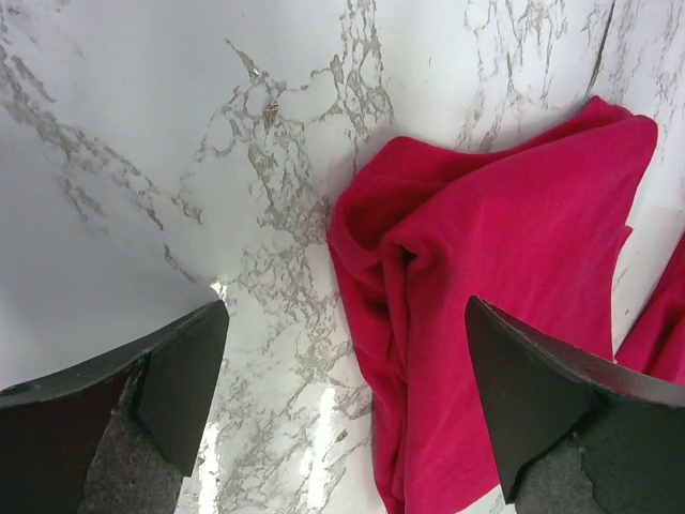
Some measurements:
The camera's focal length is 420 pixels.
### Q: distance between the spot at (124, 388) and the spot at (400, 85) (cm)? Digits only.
13.8

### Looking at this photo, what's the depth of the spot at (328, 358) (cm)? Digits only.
19.1

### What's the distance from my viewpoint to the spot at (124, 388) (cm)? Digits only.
8.2

